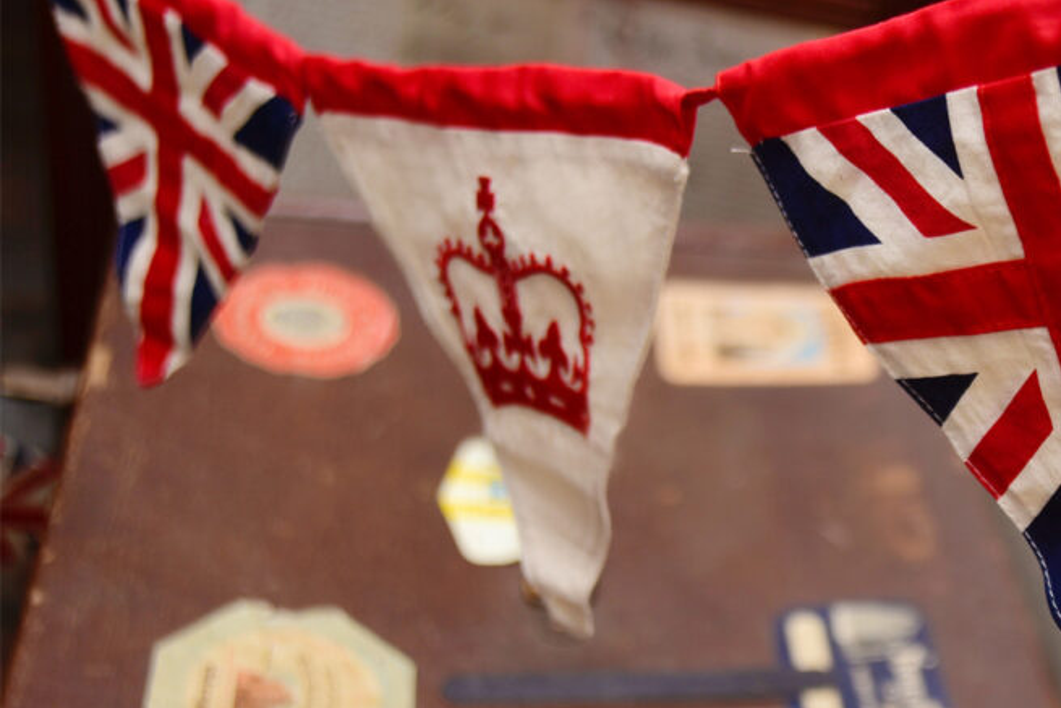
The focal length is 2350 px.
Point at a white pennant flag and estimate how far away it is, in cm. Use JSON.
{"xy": [530, 261], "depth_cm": 76.5}
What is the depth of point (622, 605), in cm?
95.7
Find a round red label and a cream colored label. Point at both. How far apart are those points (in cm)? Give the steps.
Round red label: at (306, 319), depth ≈ 107.6 cm
Cream colored label: at (279, 694), depth ≈ 90.0 cm
Gap in the image plane ≈ 14.7 cm
Depth gap = 107.6 − 90.0 = 17.6 cm
Total distance = √(gap in the image plane² + depth gap²) = √(14.7² + 17.6²) = 22.9 cm
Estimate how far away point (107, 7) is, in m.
0.842
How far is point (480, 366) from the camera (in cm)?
80.9
